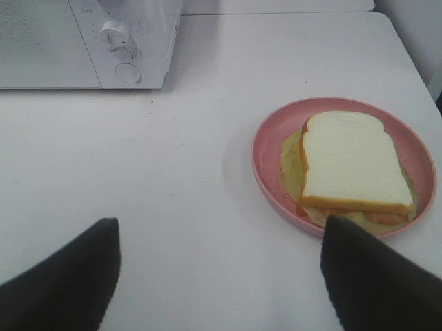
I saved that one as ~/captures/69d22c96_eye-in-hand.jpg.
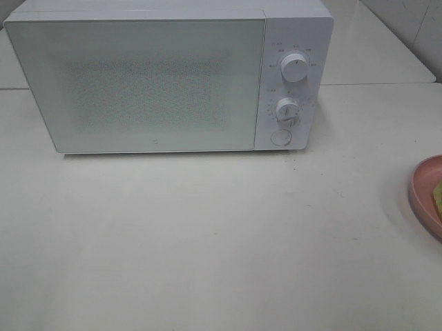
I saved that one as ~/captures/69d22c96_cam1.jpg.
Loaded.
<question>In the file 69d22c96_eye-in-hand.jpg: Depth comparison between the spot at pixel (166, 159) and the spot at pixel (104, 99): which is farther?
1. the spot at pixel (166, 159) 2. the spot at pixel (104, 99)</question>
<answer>2</answer>
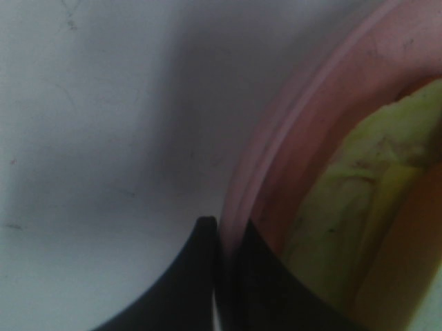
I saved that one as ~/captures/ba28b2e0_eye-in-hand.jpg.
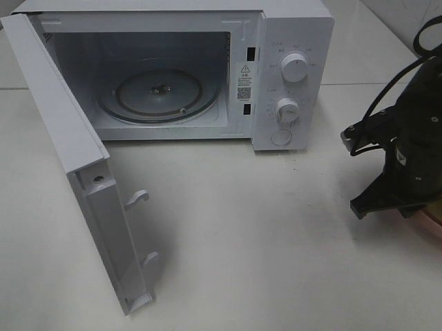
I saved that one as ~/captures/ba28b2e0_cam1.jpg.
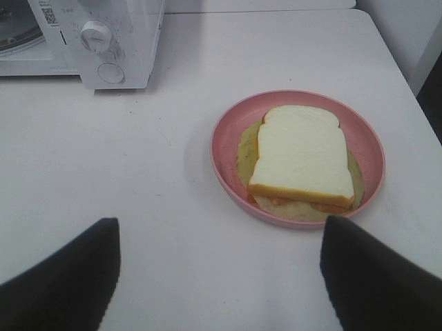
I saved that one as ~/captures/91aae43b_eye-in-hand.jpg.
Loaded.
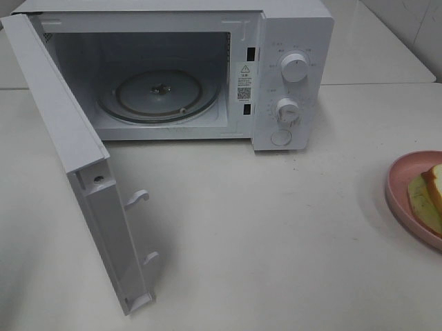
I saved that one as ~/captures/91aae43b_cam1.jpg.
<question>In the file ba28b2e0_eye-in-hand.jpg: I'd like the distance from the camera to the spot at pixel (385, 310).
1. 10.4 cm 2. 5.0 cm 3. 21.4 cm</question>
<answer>1</answer>
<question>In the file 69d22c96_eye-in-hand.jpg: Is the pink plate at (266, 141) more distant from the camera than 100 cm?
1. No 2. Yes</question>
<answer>1</answer>
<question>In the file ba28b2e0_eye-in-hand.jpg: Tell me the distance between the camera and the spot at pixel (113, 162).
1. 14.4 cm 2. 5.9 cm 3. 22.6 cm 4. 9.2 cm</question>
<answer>1</answer>
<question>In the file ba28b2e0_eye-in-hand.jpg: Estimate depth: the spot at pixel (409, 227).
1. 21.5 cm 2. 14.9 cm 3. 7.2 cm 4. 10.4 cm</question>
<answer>4</answer>
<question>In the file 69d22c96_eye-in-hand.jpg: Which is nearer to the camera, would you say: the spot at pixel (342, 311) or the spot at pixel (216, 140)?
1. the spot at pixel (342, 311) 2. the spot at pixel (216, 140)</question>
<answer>1</answer>
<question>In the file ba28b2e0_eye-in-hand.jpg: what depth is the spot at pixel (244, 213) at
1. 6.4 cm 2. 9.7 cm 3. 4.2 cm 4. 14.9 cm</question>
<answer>2</answer>
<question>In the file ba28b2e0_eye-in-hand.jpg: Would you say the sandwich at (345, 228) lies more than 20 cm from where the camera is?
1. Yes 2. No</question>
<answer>2</answer>
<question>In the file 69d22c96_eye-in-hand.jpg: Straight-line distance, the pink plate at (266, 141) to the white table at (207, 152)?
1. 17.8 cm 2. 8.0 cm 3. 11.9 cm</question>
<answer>2</answer>
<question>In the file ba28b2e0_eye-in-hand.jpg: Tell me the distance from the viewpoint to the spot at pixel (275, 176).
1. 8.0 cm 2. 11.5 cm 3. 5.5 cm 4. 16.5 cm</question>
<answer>2</answer>
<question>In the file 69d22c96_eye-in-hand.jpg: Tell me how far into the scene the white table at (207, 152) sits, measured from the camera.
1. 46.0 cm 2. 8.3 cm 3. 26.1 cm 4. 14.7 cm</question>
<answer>1</answer>
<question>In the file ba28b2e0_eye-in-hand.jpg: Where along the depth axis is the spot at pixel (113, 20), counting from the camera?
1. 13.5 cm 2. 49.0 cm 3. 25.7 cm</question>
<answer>1</answer>
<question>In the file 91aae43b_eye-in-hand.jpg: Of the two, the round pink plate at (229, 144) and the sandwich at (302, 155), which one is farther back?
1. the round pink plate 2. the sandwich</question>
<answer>1</answer>
